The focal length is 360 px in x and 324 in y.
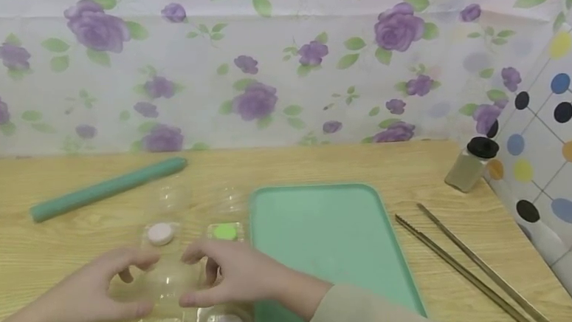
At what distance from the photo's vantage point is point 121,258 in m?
0.40

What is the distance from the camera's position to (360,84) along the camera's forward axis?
0.65 metres

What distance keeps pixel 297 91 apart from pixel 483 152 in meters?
0.33

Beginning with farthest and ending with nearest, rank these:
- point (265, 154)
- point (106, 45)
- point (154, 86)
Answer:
point (265, 154) > point (154, 86) > point (106, 45)

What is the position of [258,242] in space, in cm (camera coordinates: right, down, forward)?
(-4.2, 13.7, 55.0)

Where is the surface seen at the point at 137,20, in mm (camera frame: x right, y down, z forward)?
(-215, -227, 506)

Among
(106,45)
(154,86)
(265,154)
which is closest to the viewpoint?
(106,45)

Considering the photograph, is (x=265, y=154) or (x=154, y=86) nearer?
(x=154, y=86)

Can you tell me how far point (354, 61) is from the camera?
61.3cm

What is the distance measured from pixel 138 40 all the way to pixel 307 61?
0.873 ft

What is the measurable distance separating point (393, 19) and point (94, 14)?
445 mm

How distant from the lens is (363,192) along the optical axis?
639mm

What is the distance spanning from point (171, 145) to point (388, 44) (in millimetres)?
432

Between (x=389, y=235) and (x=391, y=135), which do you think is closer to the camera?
(x=389, y=235)

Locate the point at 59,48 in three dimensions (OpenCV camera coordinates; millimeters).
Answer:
(-331, -184, 503)

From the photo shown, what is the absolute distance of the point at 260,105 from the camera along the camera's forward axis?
64.7 centimetres

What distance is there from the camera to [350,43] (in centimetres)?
58.3

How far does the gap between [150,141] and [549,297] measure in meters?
0.68

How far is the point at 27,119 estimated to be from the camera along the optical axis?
0.59m

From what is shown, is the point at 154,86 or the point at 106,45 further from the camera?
the point at 154,86

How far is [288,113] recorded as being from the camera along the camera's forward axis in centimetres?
67.0

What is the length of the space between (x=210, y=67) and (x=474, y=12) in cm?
43.2

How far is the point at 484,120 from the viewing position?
0.70 metres
